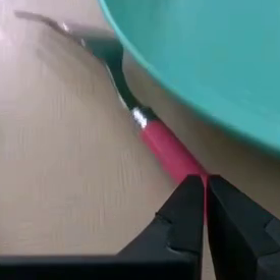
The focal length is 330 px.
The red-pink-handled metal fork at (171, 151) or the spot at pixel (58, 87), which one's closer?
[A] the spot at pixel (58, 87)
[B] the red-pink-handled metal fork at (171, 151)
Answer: [B]
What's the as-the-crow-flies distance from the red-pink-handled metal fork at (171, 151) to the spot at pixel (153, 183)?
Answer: 17 millimetres.
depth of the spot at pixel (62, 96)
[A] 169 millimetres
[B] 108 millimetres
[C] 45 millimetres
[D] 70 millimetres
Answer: [A]
